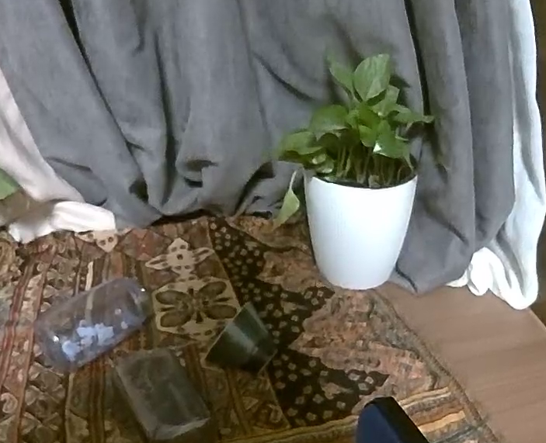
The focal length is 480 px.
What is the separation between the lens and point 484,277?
59.9 centimetres

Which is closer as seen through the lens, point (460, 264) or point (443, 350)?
point (443, 350)

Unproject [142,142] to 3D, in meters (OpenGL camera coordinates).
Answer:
(-0.170, 0.107, -0.613)

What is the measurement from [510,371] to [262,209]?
1.331 ft

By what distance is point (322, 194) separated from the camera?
541mm

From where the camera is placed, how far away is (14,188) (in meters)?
0.553

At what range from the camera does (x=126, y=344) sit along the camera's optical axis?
0.503 metres

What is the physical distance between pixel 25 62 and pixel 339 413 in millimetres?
549

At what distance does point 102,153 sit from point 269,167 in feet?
0.773

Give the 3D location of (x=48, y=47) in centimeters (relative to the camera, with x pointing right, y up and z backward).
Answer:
(-25.6, 21.6, -50.0)

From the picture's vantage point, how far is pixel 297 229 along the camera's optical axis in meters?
0.711

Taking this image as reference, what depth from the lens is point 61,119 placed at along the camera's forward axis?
56.8 cm

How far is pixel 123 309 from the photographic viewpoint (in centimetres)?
48.6

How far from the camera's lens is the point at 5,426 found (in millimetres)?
379

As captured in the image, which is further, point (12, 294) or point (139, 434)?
point (12, 294)

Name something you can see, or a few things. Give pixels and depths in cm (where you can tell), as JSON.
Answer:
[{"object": "clear plastic bottle", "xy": [94, 330]}, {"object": "small dark cup", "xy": [243, 338], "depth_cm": 44.9}, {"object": "white potted plant", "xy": [356, 231], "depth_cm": 55.1}, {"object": "dark rectangular glass container", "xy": [161, 408]}]

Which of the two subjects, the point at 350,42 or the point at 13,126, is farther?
the point at 13,126

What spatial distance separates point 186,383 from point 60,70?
15.59 inches
